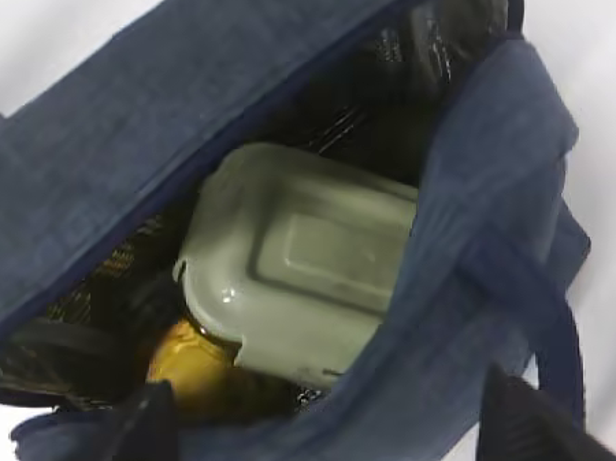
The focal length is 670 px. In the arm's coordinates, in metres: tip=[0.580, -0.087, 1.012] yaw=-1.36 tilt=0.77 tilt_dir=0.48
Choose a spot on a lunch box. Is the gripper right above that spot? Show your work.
Lunch box: at (304, 263)
Where the gripper would land: (394, 446)
Gap right in the image ~ -0.040 m
Gap up in the image ~ 0.076 m
Image right, in the arm's axes = (cos(yaw), sin(yaw)) = (cos(-1.36), sin(-1.36)) = (0.209, -0.978)
Image up, in the arm's axes = (-sin(yaw), cos(yaw)) = (0.978, 0.209)
Move = gap right * image right + gap up * image up = -0.040 * (0.209, -0.978) + 0.076 * (0.978, 0.209) = (0.066, 0.055) m
Goal = tip + move = (0.580, -0.087) + (0.066, 0.055) = (0.646, -0.032) m
Distance to move = sqrt(0.066**2 + 0.055**2) = 0.086 m
Lined up (within 0.02 m)? 0.086 >= 0.02, so no
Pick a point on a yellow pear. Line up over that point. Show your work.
Yellow pear: at (188, 364)
Where the gripper would land: (394, 446)
Gap right in the image ~ -0.084 m
Gap up in the image ~ 0.035 m
Image right, in the arm's axes = (cos(yaw), sin(yaw)) = (cos(-1.36), sin(-1.36)) = (0.209, -0.978)
Image up, in the arm's axes = (-sin(yaw), cos(yaw)) = (0.978, 0.209)
Move = gap right * image right + gap up * image up = -0.084 * (0.209, -0.978) + 0.035 * (0.978, 0.209) = (0.017, 0.089) m
Goal = tip + move = (0.580, -0.087) + (0.017, 0.089) = (0.597, 0.002) m
Distance to move = sqrt(0.017**2 + 0.089**2) = 0.091 m
Already lined up (within 0.02 m)? 0.091 >= 0.02, so no
